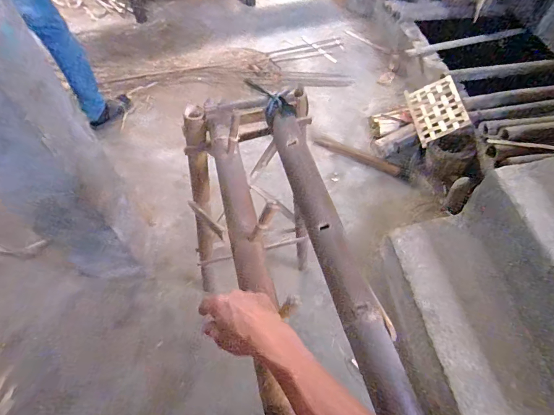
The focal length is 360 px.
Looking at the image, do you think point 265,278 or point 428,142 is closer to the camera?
point 265,278

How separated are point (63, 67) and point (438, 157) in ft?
5.56

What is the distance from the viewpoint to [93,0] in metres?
2.38

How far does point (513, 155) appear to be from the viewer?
1299mm

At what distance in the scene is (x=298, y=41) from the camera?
209.3 centimetres

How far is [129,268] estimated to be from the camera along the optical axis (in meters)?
1.40

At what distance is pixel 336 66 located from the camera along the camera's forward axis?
2.03 meters

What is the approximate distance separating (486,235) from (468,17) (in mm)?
1521

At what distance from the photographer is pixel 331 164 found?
71.49 inches

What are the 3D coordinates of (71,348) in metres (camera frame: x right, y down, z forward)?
(-0.717, 0.496, 1.311)

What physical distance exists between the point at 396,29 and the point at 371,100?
0.48 meters

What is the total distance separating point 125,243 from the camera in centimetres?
126.3

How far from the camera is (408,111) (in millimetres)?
1691

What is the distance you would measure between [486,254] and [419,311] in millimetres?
297

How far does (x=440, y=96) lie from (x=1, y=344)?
1995 millimetres

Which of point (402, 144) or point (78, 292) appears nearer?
point (78, 292)

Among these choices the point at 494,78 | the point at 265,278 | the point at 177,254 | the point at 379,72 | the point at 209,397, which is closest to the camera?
the point at 265,278

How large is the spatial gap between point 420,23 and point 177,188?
1.67 meters

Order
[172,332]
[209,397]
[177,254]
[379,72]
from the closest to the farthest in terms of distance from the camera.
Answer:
[209,397] → [172,332] → [177,254] → [379,72]

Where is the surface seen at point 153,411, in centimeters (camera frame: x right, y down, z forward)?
(-38.7, 64.8, 116.4)

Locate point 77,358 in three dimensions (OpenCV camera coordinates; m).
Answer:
(-0.686, 0.524, 1.293)

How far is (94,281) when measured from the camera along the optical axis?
1.41 meters

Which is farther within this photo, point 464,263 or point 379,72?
point 379,72
